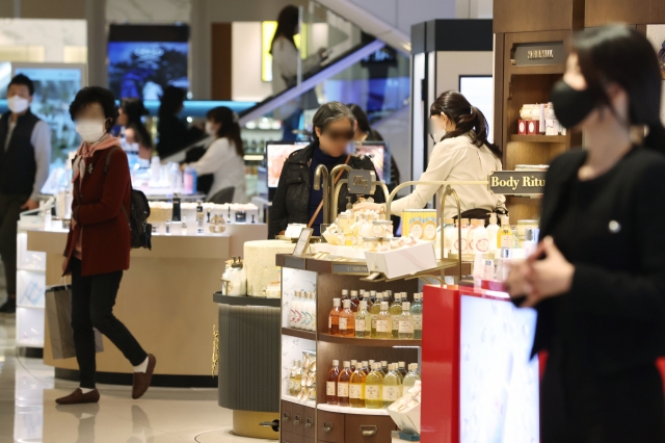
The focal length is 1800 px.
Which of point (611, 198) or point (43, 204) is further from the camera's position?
point (43, 204)

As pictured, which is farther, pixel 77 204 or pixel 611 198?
pixel 77 204

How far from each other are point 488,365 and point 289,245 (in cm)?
338

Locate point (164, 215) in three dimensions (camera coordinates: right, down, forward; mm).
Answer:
(-1135, -39, 12198)

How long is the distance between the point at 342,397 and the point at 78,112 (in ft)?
12.0

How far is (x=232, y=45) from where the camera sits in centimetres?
2513

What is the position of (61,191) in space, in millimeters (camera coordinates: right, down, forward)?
(-1916, -210, 12766)

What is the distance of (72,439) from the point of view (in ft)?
30.6

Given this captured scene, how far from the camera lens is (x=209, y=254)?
1155 centimetres

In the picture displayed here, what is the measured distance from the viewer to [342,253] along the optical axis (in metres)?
7.63

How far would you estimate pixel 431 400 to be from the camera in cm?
633

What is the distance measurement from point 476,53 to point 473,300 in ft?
31.2

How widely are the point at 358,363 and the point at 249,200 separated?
13.5m

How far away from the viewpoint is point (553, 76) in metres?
12.1

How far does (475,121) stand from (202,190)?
8.02 m

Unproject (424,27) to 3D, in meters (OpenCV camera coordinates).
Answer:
(0.80, -1.68, 15.67)

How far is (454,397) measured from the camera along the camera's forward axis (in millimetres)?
6063

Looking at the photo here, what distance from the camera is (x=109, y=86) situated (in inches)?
967

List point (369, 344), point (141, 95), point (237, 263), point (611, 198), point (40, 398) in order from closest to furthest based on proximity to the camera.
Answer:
1. point (611, 198)
2. point (369, 344)
3. point (237, 263)
4. point (40, 398)
5. point (141, 95)

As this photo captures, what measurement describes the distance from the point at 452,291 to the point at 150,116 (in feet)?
58.8

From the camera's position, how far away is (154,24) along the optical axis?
24.9m

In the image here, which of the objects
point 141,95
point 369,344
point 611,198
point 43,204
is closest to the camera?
point 611,198

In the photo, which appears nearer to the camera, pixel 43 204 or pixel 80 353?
pixel 80 353
